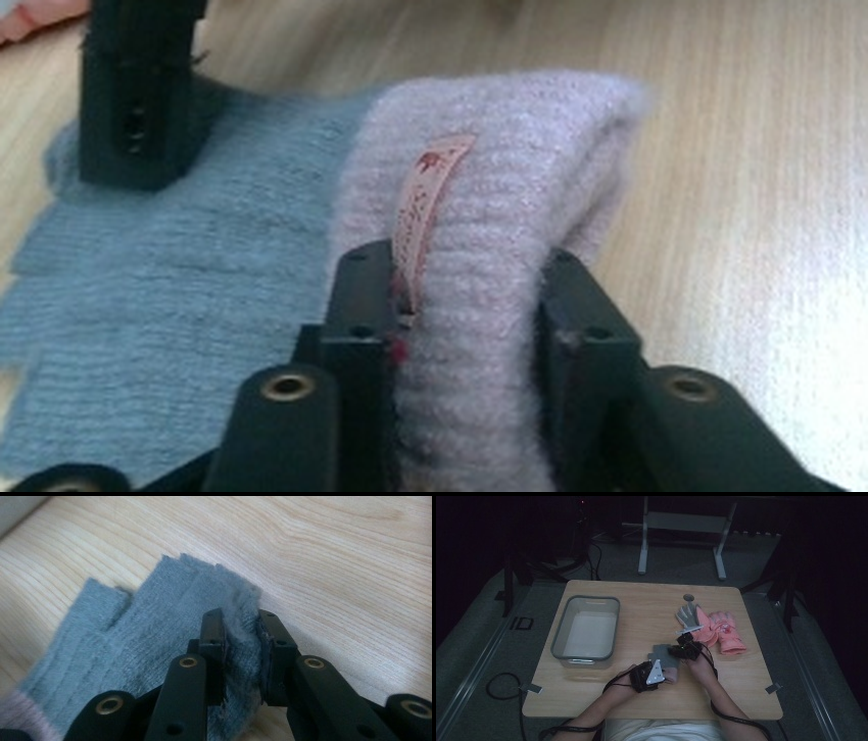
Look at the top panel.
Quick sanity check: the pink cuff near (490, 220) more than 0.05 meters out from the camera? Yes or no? yes
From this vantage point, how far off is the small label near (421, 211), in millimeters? 99 millimeters
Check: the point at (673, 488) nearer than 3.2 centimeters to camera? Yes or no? no
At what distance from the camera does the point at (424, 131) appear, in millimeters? 116 millimeters
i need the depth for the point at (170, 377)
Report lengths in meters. 0.115 meters
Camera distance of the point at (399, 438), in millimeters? 87 millimeters
